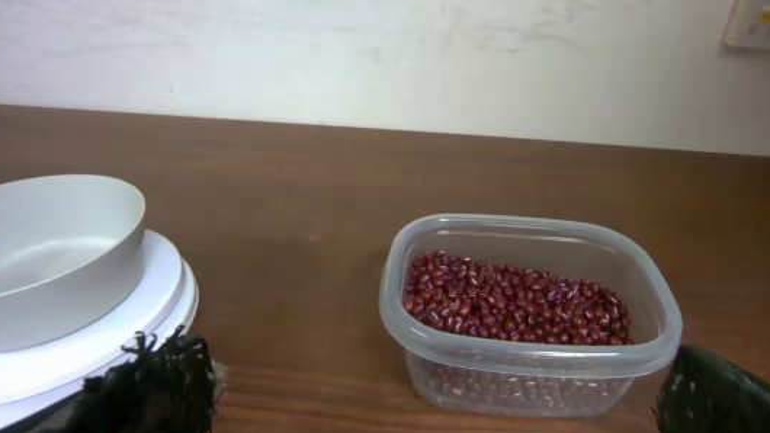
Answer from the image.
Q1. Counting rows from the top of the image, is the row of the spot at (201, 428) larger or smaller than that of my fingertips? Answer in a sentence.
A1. The row number is larger for the spot at (201, 428).

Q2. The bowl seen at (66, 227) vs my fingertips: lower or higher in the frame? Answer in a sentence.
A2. In the frame, the bowl seen at (66, 227) appears higher than the fingertips.

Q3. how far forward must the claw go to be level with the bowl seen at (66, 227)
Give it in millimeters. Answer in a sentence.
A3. The approach depth from the fingertips to the bowl seen at (66, 227) is about 199 mm.

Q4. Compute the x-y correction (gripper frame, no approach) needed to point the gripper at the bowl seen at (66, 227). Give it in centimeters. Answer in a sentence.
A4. Aligning the claw with the bowl seen at (66, 227) in the end effector's frame takes 25.3 cm to the left and 8.0 cm down.

